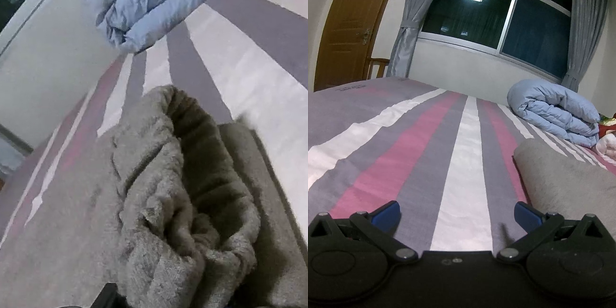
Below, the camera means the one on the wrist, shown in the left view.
(1) the depth at the point at (276,67)? A rough figure will do. Reply in plain English.
Solution: The camera is separated from the point at (276,67) by 0.3 meters.
(2) From the point at (224,195), how far is the point at (77,74)? A rough figure will do. Reply in plain English.
Solution: Going straight from the point at (224,195) to the point at (77,74) covers 1.6 meters.
(3) Can you tell how far the point at (302,155) is from the camera? A rough figure will do. Reply in plain English.
Solution: Seen from the camera, the point at (302,155) lies at a depth of 0.2 meters.
(4) How far does the camera sit from the point at (79,44)? A rough figure will do. Reply in plain English.
Solution: The camera sees the point at (79,44) at a depth of 1.6 meters.
(5) Camera-to-point at (78,34) range? A rough figure will do. Reply in plain English.
Solution: The distance between the lens and the point at (78,34) is 1.6 meters.
(6) Camera-to-point at (57,67) range? A rough figure will do. Reply in plain English.
Solution: From the viewpoint of this photo, the point at (57,67) is 1.7 meters away.
